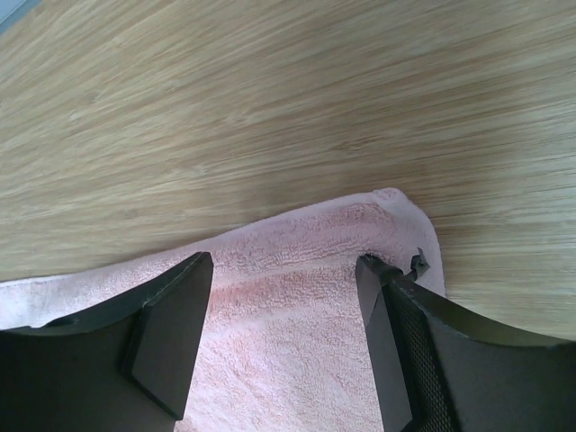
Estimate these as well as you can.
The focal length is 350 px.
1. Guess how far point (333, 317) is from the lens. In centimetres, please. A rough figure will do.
17
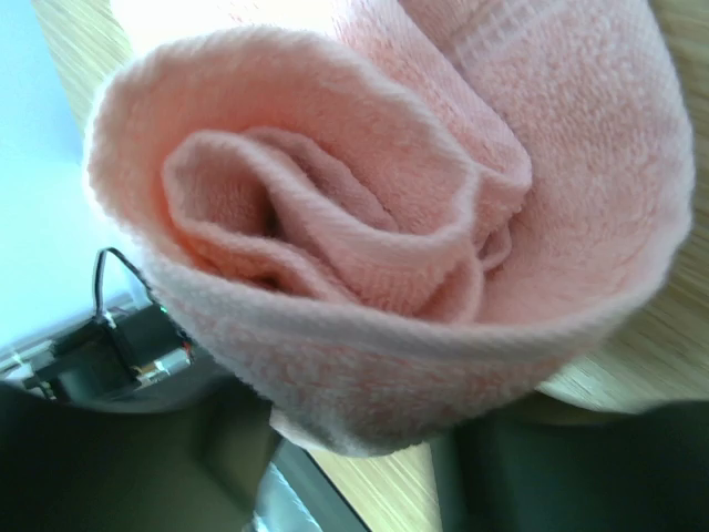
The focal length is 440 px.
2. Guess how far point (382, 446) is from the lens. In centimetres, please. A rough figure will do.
8
